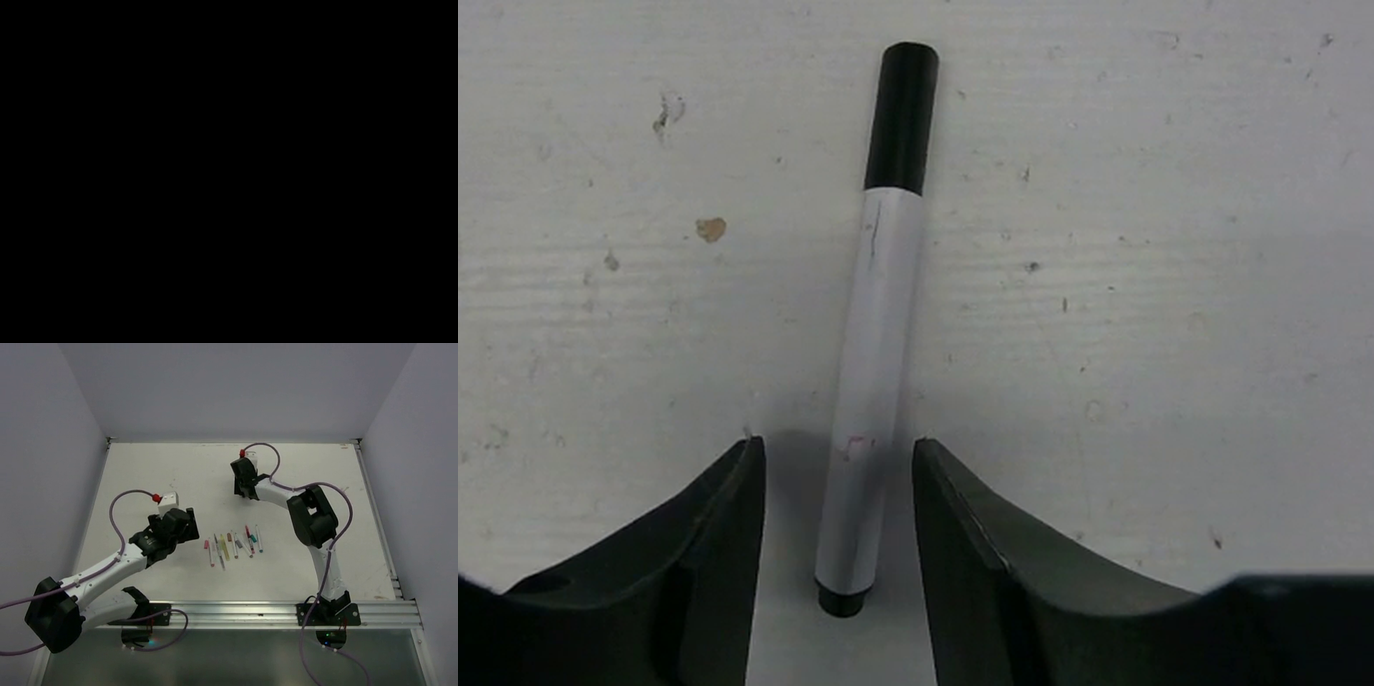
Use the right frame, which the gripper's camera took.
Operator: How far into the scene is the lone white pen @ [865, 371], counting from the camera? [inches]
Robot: 6.0
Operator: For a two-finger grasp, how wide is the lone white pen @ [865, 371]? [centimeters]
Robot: 1.4
